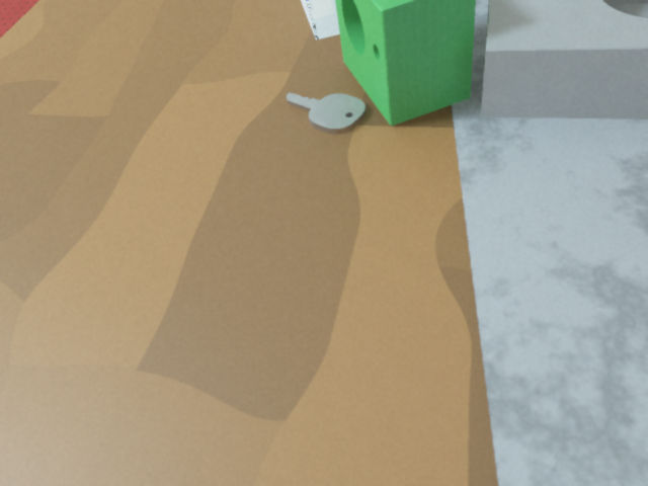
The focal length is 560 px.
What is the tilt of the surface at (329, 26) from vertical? 46 degrees.
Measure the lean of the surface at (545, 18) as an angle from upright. 90 degrees.
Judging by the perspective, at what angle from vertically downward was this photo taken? 41 degrees.
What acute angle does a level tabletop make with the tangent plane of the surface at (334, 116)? 0 degrees.
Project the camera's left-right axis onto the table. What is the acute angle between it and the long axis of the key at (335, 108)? 38 degrees.
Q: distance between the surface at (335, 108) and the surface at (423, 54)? 2 in.
